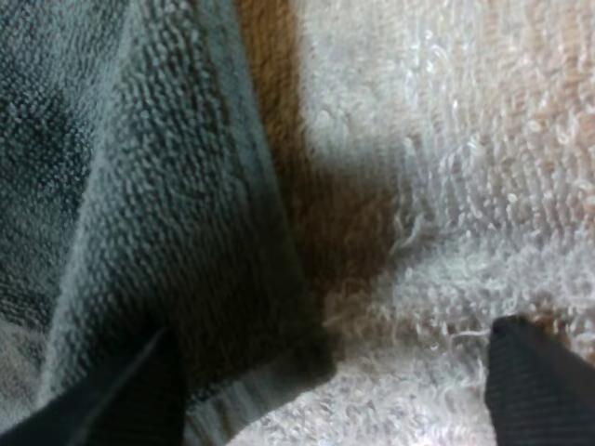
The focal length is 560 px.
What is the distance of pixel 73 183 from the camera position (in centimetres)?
14.9

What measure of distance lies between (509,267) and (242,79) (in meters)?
0.07

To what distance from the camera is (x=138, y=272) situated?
0.390ft

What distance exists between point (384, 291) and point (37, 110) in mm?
102

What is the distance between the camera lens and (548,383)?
0.290ft

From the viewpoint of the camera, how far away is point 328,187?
12.9 centimetres

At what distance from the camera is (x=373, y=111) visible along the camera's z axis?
4.82 inches

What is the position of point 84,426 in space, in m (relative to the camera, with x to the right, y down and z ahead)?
(-0.029, 0.026, 0.076)

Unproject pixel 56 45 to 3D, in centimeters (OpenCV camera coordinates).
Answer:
(-6.2, -4.6, 14.2)

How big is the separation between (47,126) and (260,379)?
8.7cm

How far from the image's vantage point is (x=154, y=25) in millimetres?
114

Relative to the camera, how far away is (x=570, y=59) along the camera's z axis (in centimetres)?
10.7

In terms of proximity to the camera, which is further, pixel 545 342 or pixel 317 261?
pixel 317 261

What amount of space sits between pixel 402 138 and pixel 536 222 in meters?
0.03

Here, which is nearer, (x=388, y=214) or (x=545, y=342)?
(x=545, y=342)

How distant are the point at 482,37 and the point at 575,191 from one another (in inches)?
1.39

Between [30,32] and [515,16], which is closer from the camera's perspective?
[515,16]

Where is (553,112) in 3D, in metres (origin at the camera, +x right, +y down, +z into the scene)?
(0.048, -0.023, 0.110)

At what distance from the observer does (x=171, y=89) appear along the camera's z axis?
11.4cm

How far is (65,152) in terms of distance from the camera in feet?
0.49

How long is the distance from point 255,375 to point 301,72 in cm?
6.8
